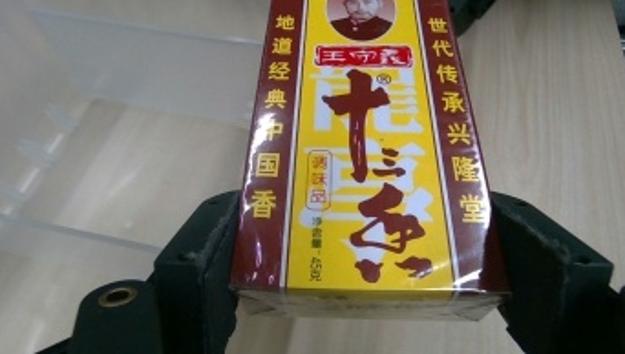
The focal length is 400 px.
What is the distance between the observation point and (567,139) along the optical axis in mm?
225

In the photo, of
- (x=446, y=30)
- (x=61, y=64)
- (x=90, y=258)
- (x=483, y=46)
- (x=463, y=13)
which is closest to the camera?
(x=446, y=30)

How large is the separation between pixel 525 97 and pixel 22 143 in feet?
0.94

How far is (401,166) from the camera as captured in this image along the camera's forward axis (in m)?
0.08

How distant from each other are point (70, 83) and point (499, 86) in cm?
25.6

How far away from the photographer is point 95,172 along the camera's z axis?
0.726 ft

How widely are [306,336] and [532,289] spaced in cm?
12.3

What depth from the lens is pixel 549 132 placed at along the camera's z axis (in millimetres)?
228

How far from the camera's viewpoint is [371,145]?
0.09m

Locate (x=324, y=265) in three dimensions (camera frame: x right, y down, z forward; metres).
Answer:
(0.002, 0.016, 0.072)

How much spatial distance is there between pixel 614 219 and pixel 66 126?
0.997 ft

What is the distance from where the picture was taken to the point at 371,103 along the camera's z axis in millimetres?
91

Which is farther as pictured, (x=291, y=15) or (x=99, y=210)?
(x=99, y=210)

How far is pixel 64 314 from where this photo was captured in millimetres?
181

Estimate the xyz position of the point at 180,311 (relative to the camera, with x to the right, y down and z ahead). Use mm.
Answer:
(-22, 23, 67)

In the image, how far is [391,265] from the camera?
72 millimetres

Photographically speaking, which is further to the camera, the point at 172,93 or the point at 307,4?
the point at 172,93

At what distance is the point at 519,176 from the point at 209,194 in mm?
168

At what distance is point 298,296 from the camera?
7.2 centimetres

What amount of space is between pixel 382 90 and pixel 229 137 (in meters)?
0.15

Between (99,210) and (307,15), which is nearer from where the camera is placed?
(307,15)

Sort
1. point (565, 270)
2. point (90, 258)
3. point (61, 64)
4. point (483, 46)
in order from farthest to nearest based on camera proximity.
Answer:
point (483, 46) → point (61, 64) → point (90, 258) → point (565, 270)

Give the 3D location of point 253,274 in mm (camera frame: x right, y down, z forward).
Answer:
(-11, 18, 73)
